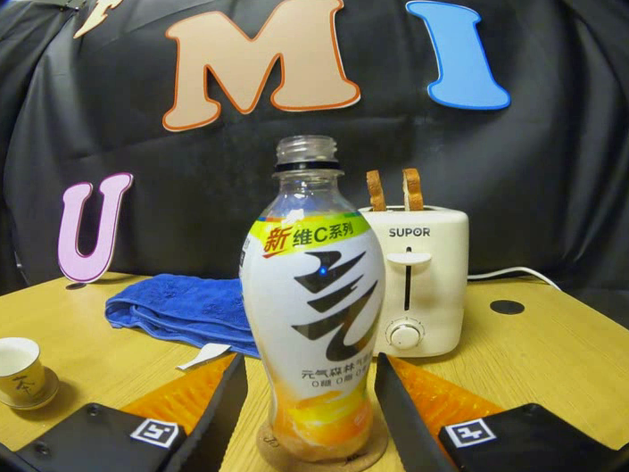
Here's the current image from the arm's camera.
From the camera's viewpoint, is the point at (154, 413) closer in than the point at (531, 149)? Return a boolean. True
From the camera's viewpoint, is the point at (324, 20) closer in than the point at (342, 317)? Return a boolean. False
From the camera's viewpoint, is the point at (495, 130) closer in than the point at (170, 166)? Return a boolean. True
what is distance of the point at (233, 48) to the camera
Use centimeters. 47.0 cm.
